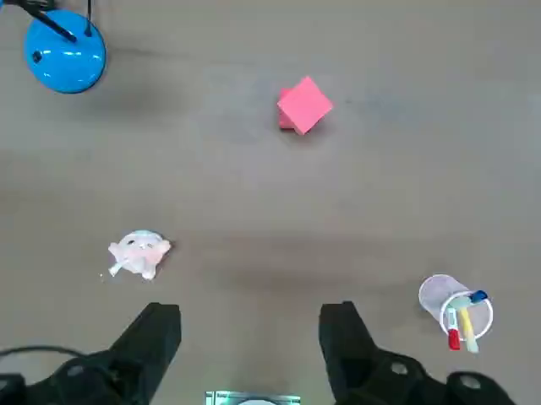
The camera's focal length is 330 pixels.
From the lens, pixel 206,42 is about fifty-eight centimetres away.
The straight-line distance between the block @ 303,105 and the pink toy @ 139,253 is thirty-seven centimetres.
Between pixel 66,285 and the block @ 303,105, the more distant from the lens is pixel 66,285.
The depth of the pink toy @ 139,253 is fifty-six centimetres.
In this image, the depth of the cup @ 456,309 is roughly fifty-four centimetres.
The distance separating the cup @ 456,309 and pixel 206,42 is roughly sixty-three centimetres.
